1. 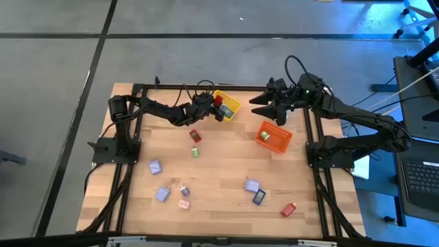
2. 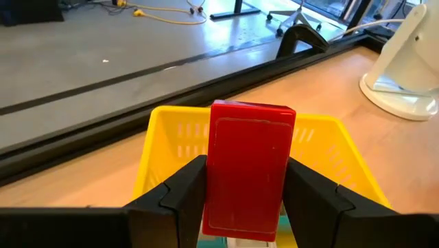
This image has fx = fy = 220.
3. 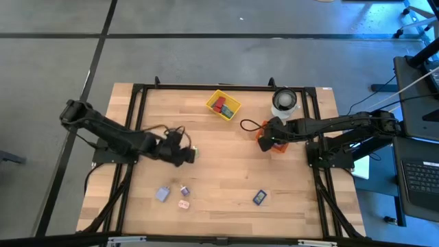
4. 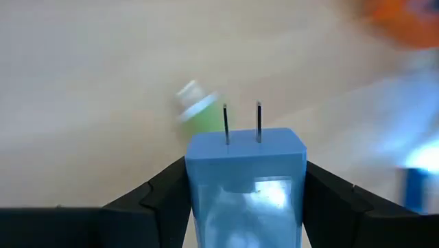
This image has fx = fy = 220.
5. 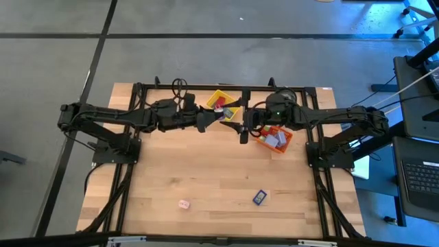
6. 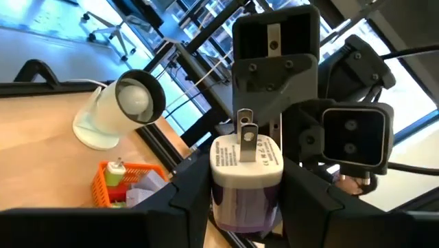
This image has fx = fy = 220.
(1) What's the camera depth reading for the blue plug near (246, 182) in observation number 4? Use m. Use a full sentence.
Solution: The blue plug near (246, 182) in observation number 4 has a depth from the camera of 0.081 m.
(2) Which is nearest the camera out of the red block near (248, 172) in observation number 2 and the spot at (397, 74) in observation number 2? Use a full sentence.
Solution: The nearer to the camera, of the red block near (248, 172) in observation number 2 and the spot at (397, 74) in observation number 2, is the red block near (248, 172) in observation number 2.
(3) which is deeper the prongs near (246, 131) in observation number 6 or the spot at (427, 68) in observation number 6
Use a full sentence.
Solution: Between the prongs near (246, 131) in observation number 6 and the spot at (427, 68) in observation number 6, the one lying at greater depth is the spot at (427, 68) in observation number 6.
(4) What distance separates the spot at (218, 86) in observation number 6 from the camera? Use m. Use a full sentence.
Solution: Relative to the camera, the spot at (218, 86) in observation number 6 sits at a depth of 1.067 m.
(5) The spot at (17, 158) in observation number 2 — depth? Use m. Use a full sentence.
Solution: The photo places the spot at (17, 158) in observation number 2 at a depth of 0.167 m.
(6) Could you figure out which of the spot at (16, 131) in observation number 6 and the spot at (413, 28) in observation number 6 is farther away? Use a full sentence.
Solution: Checking the spot at (16, 131) in observation number 6 against the spot at (413, 28) in observation number 6, the farther from the camera turns out to be the spot at (413, 28) in observation number 6.
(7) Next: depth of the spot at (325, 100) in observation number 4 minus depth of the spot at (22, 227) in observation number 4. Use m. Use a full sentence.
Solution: From the camera, the spot at (325, 100) in observation number 4 is more distant than the spot at (22, 227) in observation number 4 by 0.250 m.
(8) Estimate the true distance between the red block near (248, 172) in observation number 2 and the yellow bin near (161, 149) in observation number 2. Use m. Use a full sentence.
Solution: The distance separating the red block near (248, 172) in observation number 2 and the yellow bin near (161, 149) in observation number 2 is roughly 0.093 m.
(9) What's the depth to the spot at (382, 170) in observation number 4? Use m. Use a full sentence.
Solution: The spot at (382, 170) in observation number 4 lies at roughly 0.332 m from the camera.
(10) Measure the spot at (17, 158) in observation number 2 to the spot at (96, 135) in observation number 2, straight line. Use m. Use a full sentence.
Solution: The distance from the spot at (17, 158) in observation number 2 to the spot at (96, 135) in observation number 2 is 0.055 m.
